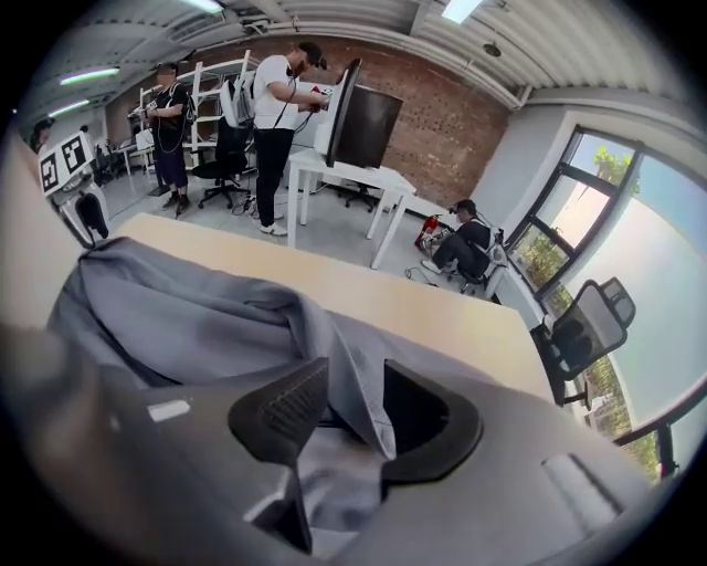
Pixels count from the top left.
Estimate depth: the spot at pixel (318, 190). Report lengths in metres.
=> about 2.408 m
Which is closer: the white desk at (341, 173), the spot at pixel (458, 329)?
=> the spot at pixel (458, 329)
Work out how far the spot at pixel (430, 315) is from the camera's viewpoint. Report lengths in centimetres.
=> about 25.4 cm
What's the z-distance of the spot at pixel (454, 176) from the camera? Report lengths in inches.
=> about 90.9 in
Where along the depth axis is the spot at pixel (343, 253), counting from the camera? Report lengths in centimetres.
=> about 153.8 cm
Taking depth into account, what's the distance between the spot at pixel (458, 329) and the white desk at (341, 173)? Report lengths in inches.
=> about 38.9 in
